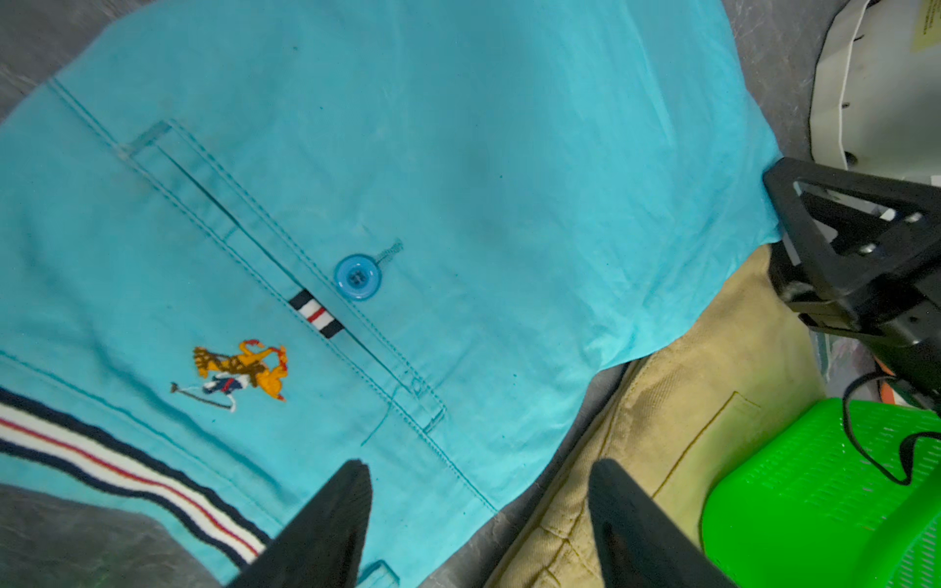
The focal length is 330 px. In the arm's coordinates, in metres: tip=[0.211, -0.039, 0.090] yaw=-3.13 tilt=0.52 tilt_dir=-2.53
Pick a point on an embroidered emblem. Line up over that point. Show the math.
Embroidered emblem: at (243, 370)
Going straight down, the gripper lands at: (420, 393)
Offset right in the image ≈ -0.063 m
Offset up in the image ≈ 0.020 m
Image right, in the arm's axes = (cos(yaw), sin(yaw)) = (cos(-3.13), sin(-3.13)) = (-1.000, -0.012)
Image up, in the arm's axes = (-sin(yaw), cos(yaw)) = (0.012, -1.000)
Move = offset right × image right + offset up × image up = -0.063 × (-1.000, -0.012) + 0.020 × (0.012, -1.000) = (0.063, -0.019) m
New position = tip + move = (0.211, -0.039) + (0.063, -0.019) = (0.274, -0.058) m
Length of the move = √(0.063² + (-0.019)²) = 0.066 m
Lined up to begin with (within 0.02 m)? 0.066 ≥ 0.02, so no
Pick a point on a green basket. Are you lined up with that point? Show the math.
Green basket: at (808, 521)
Going straight down, the gripper lands at: (420, 393)
Offset right in the image ≈ 0.214 m
Offset up in the image ≈ -0.095 m
Image right, in the arm's axes = (cos(yaw), sin(yaw)) = (cos(-3.13), sin(-3.13)) = (-1.000, -0.012)
Image up, in the arm's axes = (-sin(yaw), cos(yaw)) = (0.012, -1.000)
Move = offset right × image right + offset up × image up = 0.214 × (-1.000, -0.012) + (-0.095) × (0.012, -1.000) = (-0.215, 0.092) m
New position = tip + move = (0.211, -0.039) + (-0.215, 0.092) = (-0.004, 0.053) m
Length of the move = √((-0.215)² + 0.092²) = 0.234 m
Lined up (within 0.02 m)? 0.234 ≥ 0.02, so no
